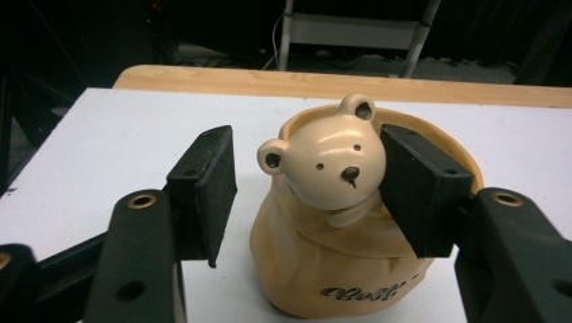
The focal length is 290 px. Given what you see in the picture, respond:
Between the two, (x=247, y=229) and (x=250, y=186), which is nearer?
(x=247, y=229)

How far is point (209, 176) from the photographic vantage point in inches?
3.06

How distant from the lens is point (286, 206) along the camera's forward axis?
95mm

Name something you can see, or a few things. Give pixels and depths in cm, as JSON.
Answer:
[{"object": "bear cup", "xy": [351, 222], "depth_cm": 8.8}]

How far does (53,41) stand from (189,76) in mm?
953

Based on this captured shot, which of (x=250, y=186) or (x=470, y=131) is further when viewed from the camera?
(x=470, y=131)

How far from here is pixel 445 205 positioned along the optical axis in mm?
71

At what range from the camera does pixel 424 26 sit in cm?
155.1

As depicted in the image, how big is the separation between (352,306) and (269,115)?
0.185 metres

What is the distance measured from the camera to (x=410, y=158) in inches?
3.12

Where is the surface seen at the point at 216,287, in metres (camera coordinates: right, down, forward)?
(-0.035, 0.063, 0.146)

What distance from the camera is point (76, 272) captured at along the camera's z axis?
65 mm

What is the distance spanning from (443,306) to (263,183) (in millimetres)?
126

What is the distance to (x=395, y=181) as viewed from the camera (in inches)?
3.35

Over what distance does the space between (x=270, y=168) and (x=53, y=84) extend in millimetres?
1335

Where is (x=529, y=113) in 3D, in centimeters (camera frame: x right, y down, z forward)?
(27.5, -5.4, 32.8)

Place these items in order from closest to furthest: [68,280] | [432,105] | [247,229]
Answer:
[68,280], [247,229], [432,105]

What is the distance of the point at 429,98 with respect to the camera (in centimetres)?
36.8
